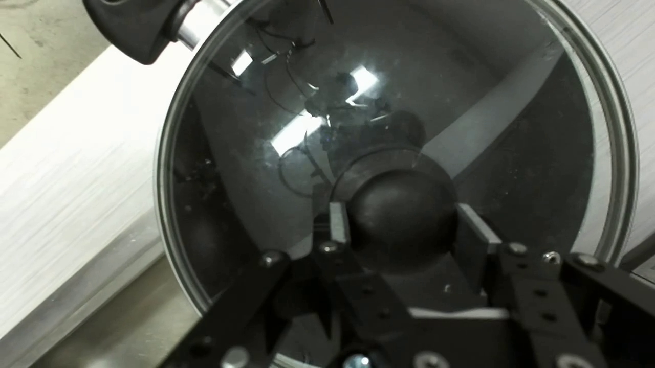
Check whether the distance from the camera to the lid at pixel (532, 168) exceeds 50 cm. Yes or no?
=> No
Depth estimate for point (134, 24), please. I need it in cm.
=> 19.7 cm
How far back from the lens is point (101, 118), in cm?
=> 29.0 cm
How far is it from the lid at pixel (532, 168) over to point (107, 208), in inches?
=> 12.0 in
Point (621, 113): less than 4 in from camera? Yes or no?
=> No
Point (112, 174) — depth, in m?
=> 0.298 m
